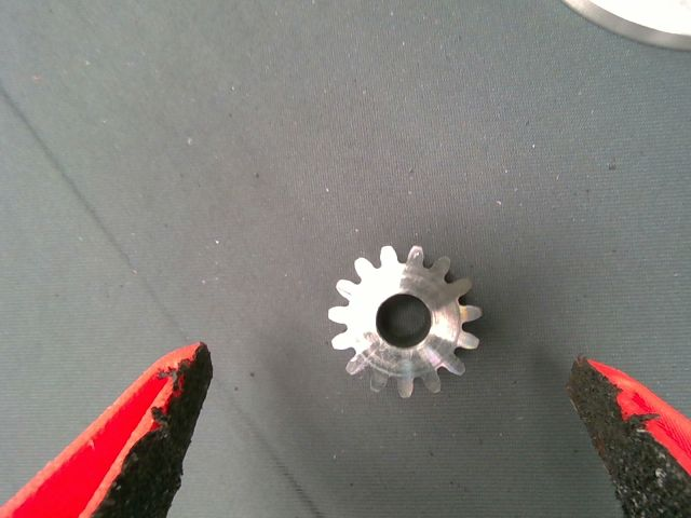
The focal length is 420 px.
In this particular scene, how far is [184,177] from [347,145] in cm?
5.8

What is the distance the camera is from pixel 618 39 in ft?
0.437

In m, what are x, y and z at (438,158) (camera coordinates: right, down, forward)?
(0.028, -0.034, 0.137)

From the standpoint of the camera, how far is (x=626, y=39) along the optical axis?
13.3 cm

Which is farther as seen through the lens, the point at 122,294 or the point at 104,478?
the point at 122,294

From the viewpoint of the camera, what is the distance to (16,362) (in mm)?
151

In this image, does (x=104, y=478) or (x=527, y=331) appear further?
(x=527, y=331)

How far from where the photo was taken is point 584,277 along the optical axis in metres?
0.131

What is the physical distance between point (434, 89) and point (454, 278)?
6.3 centimetres

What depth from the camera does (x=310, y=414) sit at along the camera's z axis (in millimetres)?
139

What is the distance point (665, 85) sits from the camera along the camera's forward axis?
131 millimetres

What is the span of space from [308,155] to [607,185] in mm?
97

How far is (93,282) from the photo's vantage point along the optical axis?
0.487ft

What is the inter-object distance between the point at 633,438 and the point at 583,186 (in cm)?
8.4

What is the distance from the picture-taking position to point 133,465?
6.5cm

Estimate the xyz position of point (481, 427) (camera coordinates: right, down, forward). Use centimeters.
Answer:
(4.1, 5.2, 13.3)

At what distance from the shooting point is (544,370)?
13.2 centimetres

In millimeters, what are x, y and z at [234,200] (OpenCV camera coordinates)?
(-40, -22, 144)

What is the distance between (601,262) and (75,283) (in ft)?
0.588

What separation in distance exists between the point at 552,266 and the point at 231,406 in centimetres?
11.5

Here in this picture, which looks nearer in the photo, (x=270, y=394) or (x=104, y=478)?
(x=104, y=478)
